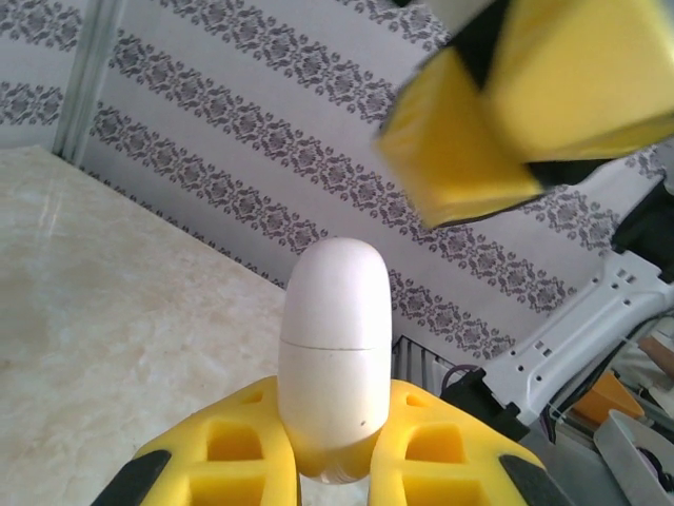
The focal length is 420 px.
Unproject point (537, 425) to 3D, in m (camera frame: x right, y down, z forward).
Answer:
(0.369, 0.300, 0.729)

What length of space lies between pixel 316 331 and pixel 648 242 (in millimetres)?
453

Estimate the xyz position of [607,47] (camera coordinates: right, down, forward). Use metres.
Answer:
(0.054, -0.040, 0.080)

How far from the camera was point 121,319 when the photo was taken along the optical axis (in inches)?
18.65

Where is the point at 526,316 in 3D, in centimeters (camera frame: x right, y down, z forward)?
(34.5, 10.6, 72.6)

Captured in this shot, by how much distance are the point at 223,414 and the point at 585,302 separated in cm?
43.1

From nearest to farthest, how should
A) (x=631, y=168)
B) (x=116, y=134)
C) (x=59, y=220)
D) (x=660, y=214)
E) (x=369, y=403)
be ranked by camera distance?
(x=369, y=403) → (x=660, y=214) → (x=59, y=220) → (x=631, y=168) → (x=116, y=134)

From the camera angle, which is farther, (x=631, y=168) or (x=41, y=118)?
(x=41, y=118)

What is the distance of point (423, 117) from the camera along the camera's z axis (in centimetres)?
11.4

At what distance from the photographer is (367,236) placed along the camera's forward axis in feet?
2.42

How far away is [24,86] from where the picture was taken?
2.143ft

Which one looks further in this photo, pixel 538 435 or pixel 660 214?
pixel 538 435

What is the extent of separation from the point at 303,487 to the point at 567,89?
418 mm

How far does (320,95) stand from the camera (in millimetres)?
680

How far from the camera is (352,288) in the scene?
0.237ft

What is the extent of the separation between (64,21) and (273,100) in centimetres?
35.0

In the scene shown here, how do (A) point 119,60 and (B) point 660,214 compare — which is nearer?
(B) point 660,214

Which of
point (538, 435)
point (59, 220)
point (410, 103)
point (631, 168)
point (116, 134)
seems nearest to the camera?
point (410, 103)

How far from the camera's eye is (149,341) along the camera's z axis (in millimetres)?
467

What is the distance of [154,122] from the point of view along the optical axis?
0.75 m

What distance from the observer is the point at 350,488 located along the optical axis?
428 mm

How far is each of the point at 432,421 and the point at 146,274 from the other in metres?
0.56

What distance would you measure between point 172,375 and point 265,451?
1.384 ft
